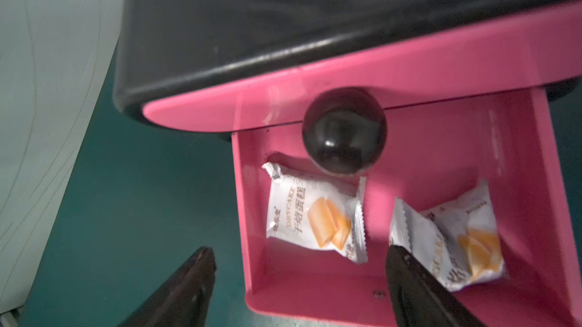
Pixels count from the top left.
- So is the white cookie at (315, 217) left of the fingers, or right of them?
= right
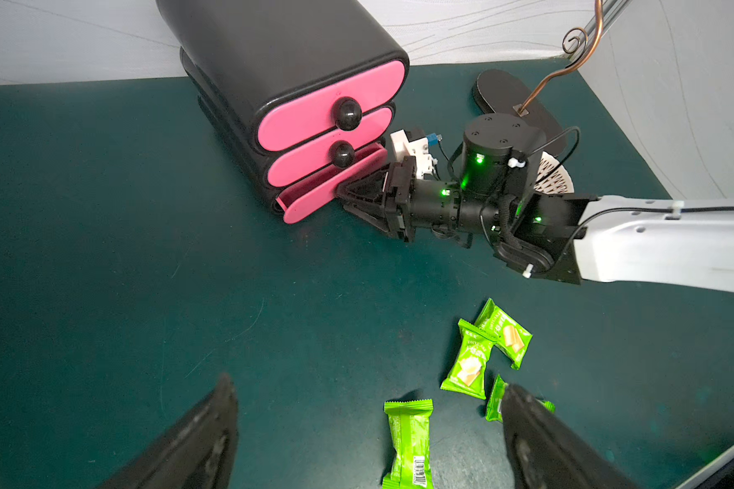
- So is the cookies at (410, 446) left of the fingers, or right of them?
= right
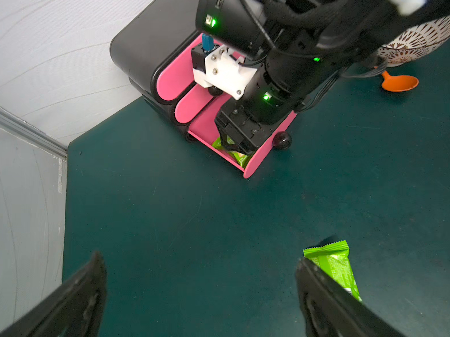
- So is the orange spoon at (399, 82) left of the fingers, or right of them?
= right
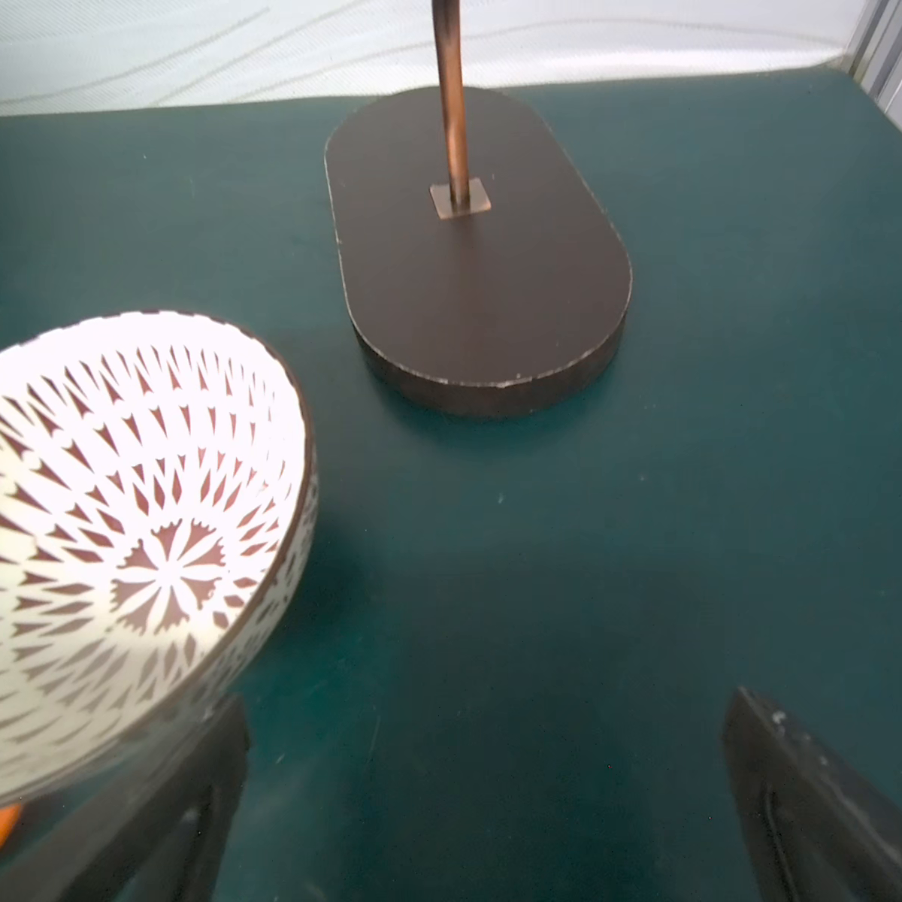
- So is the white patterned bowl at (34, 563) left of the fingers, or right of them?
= left
